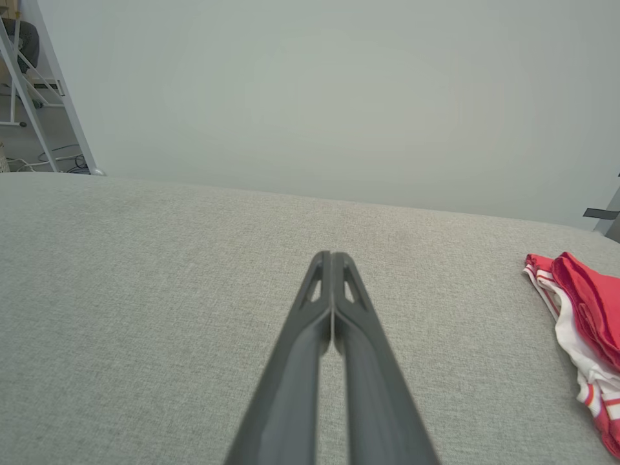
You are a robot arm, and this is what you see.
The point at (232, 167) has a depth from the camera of seventy-four centimetres.
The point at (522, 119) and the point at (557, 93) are six centimetres apart.
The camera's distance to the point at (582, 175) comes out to fifty-eight centimetres.
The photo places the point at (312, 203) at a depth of forty-six centimetres.
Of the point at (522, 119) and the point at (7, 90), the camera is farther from the point at (7, 90).
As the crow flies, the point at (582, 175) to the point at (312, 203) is fifty-four centimetres.
